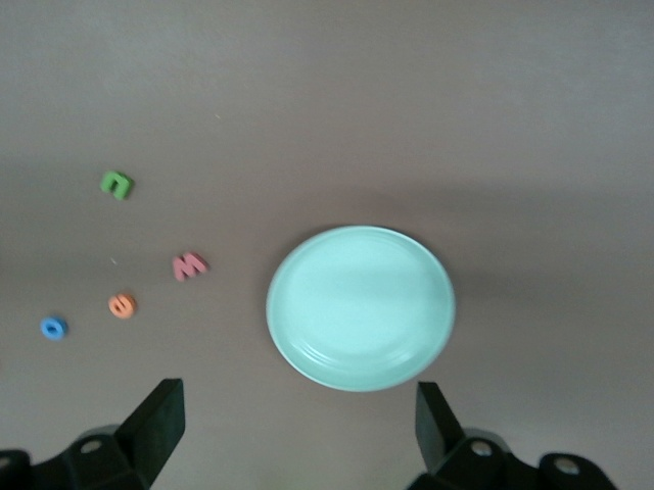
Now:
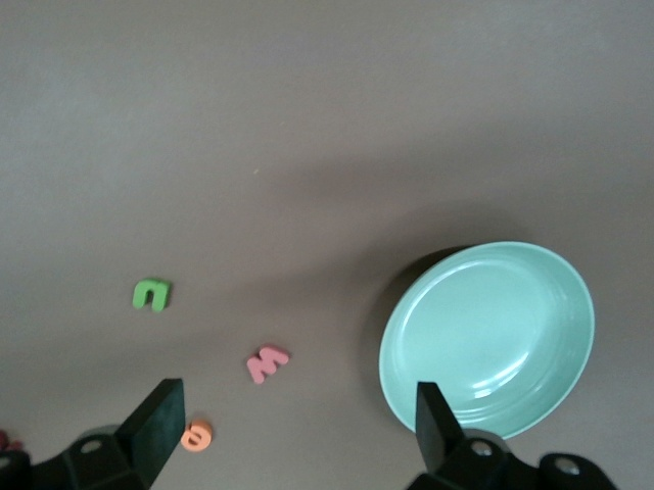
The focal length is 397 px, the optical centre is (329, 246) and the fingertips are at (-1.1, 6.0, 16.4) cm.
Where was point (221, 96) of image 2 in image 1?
[206, 51]
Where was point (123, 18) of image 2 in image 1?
out of view
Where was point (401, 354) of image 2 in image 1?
[290, 292]
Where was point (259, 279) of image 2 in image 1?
[199, 199]
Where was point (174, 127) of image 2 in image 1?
[165, 63]
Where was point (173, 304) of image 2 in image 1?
[130, 198]
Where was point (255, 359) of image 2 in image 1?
[180, 260]
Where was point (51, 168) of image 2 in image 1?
[67, 66]
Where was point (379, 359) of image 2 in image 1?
[268, 287]
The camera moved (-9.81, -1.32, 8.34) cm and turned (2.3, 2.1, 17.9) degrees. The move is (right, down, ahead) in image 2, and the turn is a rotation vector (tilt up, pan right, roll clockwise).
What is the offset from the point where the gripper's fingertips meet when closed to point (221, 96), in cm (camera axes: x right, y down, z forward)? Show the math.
Match in image 1: (206, 51)
Lens distortion: small
Without the rotation = (206, 51) rotated by (-2.3, -2.1, -17.9) degrees = (141, 116)
Disparity in x = 141 − 221 = -80 px
Pixels from centre = 141 − 329 = -188 px
Depth = (focal length × move right − pixels from centre × move ahead) / disparity = (397 × (-9.81) − (-188) × 8.34) / (-80) = (-3894.57 − (-1567.92)) / (-80) = -2326.65 / (-80) = 29.1 cm
Right of the camera ≈ -8.0 cm
Down from the camera ≈ -11.1 cm
Offset = (right, down, depth) − fingertips = (-8.0, -11.1, 29.1) − (-1.1, 6.0, 16.4) = (-6.9, -17.1, 12.7) cm
Is that point where the fingertips would close? no
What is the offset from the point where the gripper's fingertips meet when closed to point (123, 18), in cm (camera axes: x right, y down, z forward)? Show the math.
Match in image 1: out of view, so can't triangulate
Depth by eye ≈ 26.1 cm
Right of the camera ≈ -13.8 cm
Down from the camera ≈ -15.2 cm
Offset = (right, down, depth) − fingertips = (-13.8, -15.2, 26.1) − (-1.1, 6.0, 16.4) = (-12.7, -21.2, 9.7) cm
Is that point where the fingertips would close? no
